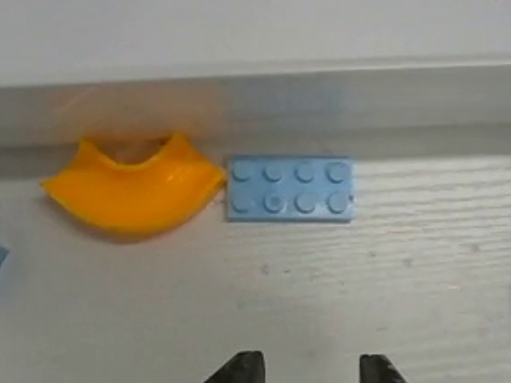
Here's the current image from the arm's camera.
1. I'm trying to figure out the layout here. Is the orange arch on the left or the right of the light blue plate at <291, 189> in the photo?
left
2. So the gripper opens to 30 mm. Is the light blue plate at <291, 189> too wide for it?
no
